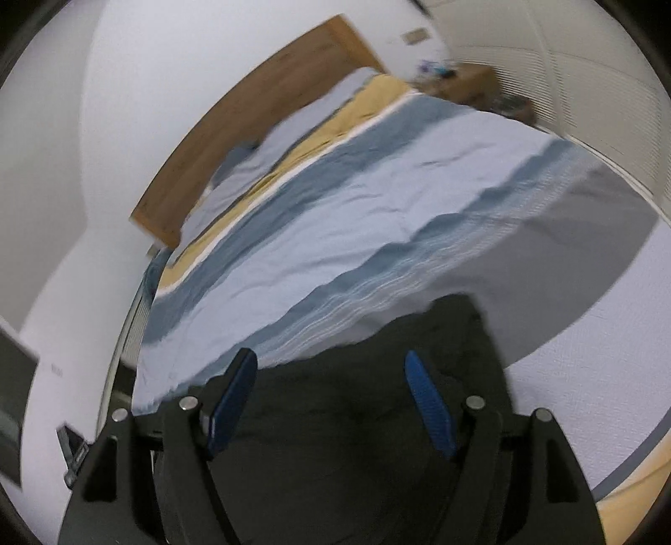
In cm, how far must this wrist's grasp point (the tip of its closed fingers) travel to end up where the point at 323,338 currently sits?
27.3

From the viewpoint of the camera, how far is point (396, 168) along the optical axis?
543 millimetres

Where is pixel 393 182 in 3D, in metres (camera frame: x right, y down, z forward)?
(0.131, -0.214, 0.517)

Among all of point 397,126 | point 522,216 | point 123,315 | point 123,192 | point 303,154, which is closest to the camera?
point 522,216

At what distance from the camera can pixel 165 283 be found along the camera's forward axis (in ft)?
4.069

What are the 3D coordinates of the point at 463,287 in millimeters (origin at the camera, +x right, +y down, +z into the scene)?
(164, 8, 292)

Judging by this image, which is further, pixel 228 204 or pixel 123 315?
pixel 123 315

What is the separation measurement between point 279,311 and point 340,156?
0.552 meters

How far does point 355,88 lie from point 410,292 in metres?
1.004

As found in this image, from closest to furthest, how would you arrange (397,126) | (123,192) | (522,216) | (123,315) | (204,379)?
(522,216) → (204,379) → (397,126) → (123,192) → (123,315)

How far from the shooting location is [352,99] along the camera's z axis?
2.863ft

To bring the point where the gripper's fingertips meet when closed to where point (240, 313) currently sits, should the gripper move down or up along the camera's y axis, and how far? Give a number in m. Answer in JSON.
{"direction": "down", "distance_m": 0.042}

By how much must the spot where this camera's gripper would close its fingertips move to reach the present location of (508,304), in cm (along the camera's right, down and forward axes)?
(20.0, -1.0, 11.5)

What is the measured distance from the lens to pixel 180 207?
1428 millimetres

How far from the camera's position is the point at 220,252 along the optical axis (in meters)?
0.954

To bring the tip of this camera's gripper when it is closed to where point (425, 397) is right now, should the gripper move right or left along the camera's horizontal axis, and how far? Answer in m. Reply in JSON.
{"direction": "right", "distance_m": 0.034}

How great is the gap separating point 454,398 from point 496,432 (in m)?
0.021

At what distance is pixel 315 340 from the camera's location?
1.327 feet

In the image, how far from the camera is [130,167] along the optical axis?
1165 mm

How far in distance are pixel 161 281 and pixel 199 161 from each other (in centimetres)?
74.2

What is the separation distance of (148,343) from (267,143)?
43.58 inches

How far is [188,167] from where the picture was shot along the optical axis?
126.1 centimetres

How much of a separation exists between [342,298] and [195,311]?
63.7cm

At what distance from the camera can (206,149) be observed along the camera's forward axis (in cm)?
121.1

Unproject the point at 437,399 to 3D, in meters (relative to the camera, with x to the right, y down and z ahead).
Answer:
(0.035, 0.040, 0.075)

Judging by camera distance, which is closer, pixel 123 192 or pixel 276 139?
pixel 276 139

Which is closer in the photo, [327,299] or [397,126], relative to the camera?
[327,299]
